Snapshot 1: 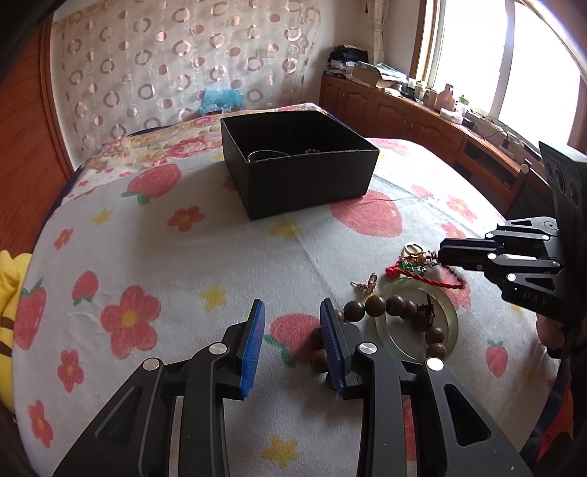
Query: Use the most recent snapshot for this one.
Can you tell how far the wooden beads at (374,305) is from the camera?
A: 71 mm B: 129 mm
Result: B: 129 mm
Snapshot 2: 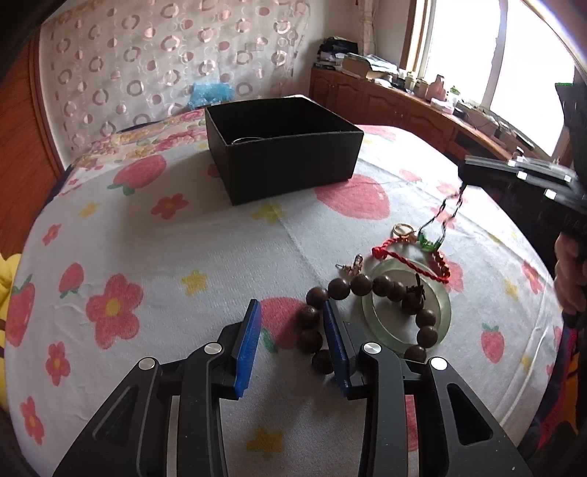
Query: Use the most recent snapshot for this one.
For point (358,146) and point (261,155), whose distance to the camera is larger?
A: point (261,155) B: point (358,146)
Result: B: point (358,146)
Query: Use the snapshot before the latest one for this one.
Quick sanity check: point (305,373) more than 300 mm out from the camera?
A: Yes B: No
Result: B: No
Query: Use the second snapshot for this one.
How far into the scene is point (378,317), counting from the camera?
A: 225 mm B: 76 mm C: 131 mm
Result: C: 131 mm
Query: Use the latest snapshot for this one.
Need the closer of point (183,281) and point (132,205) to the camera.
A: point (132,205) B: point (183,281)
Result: B: point (183,281)
